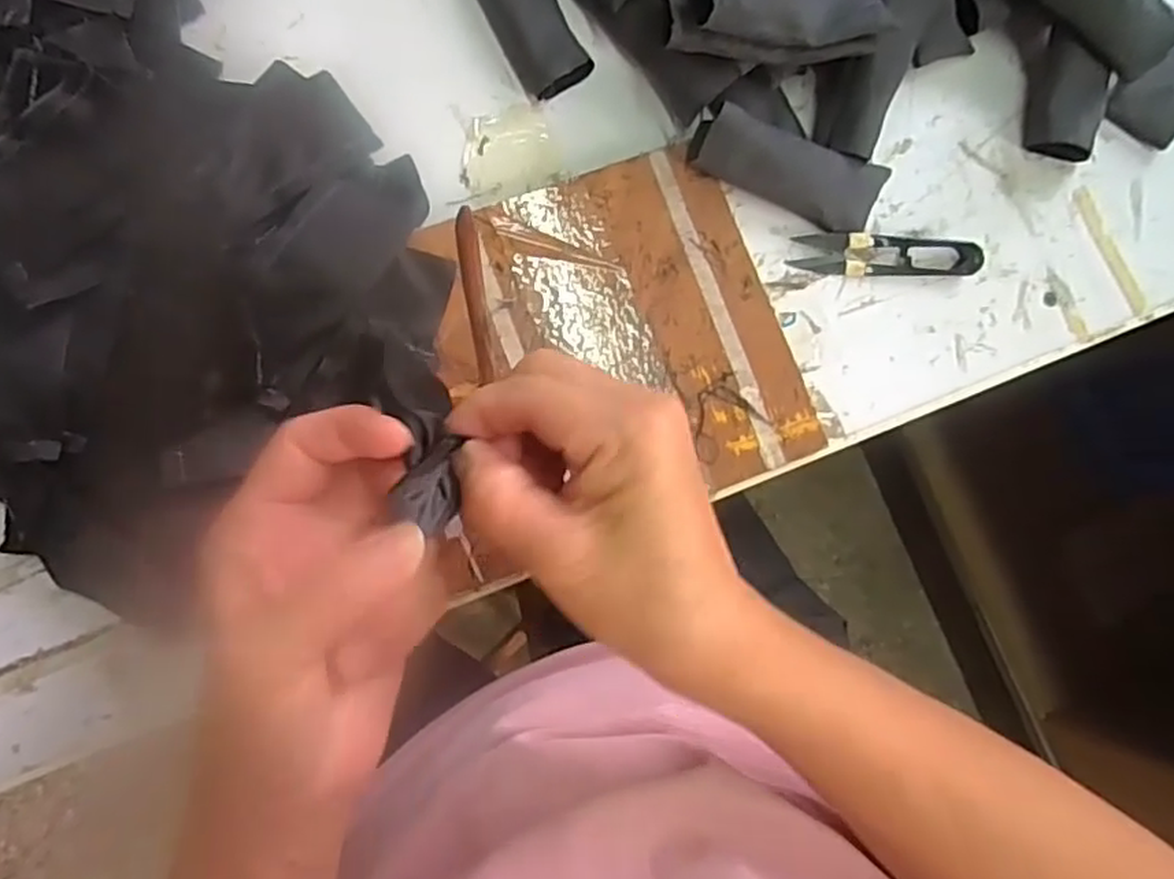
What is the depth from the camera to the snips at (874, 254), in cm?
41.2
